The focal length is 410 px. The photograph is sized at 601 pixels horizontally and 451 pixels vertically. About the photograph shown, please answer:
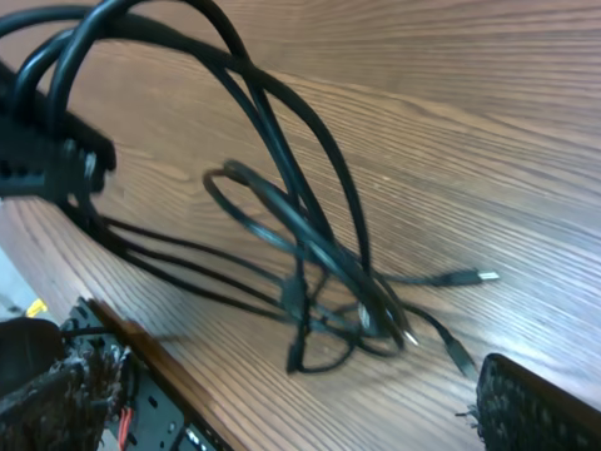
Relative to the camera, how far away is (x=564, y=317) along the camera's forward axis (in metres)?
0.276

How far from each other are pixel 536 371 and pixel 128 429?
372mm

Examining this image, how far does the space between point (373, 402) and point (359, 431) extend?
0.025 m

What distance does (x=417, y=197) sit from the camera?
1.166 feet

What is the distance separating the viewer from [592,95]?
12.19 inches

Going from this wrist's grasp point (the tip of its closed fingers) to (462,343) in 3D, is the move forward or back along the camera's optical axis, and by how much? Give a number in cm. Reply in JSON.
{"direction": "forward", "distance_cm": 20.7}

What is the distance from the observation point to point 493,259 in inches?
12.16

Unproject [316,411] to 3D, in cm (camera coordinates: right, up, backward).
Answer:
(1.3, -15.6, -34.1)

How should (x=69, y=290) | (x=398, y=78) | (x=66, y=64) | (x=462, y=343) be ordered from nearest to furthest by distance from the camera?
1. (x=66, y=64)
2. (x=462, y=343)
3. (x=398, y=78)
4. (x=69, y=290)

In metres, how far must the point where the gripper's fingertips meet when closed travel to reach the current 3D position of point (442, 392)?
0.245

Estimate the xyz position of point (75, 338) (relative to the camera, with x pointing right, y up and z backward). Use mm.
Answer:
(-262, -132, -472)

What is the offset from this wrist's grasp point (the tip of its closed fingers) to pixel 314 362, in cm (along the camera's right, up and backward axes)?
(1.3, -8.6, -26.1)

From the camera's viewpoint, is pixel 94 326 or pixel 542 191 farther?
pixel 94 326

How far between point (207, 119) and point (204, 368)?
0.313 metres

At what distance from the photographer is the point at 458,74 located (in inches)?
14.67

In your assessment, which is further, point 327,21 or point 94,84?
point 94,84

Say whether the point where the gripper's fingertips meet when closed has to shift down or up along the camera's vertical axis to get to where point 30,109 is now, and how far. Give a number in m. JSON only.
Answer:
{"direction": "up", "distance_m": 0.066}

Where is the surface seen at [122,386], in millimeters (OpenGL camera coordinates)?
(-181, -163, -410)

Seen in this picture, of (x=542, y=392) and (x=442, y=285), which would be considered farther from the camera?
(x=442, y=285)

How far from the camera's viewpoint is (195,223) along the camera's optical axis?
48.5 centimetres

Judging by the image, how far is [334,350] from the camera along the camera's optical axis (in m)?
0.350

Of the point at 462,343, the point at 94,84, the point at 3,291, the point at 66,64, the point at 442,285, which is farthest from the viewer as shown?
the point at 3,291

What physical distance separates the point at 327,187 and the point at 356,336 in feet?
0.482

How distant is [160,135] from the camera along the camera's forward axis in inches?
22.79

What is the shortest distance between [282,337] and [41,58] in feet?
1.040

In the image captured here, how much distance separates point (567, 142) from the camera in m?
0.309
